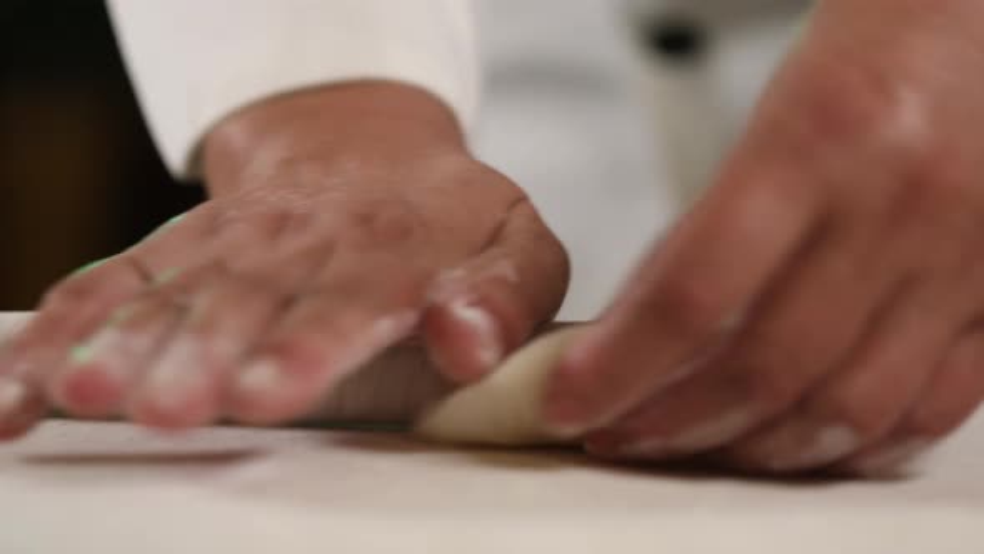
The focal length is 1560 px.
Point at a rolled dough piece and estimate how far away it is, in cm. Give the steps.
Pixel: (502, 401)
Endpoints: (439, 441), (586, 326)
Size in the image = sqrt((586 - 439)^2 + (441 - 326)^2) = 187 px
Physical size ≈ 4.5 cm
Distance from the camera = focal length * physical size / size in the image = 1560 * 4.5 / 187 = 37.5 cm
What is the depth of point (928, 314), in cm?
35.8
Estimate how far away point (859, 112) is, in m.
0.345
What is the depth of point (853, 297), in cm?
35.2
